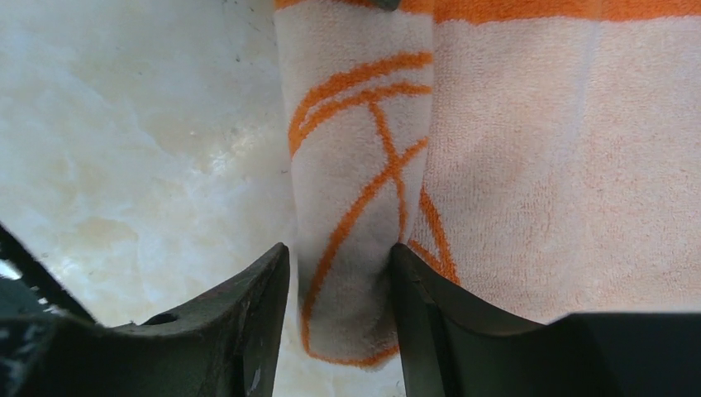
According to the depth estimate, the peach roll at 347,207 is 128 millimeters from the camera.
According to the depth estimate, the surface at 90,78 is 136 millimeters from the camera.
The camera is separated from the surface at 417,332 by 91 millimeters.
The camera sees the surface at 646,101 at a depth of 142 millimeters.
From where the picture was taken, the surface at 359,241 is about 132 millimeters away.
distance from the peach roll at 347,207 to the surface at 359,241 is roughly 14 millimeters
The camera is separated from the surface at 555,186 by 145 millimeters.
